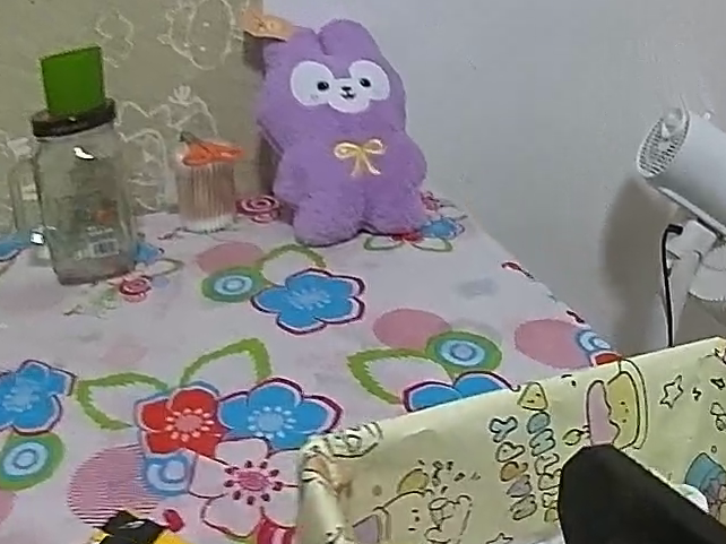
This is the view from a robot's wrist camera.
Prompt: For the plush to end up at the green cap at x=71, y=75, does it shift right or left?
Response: left

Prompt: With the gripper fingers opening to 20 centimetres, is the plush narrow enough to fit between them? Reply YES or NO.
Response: YES

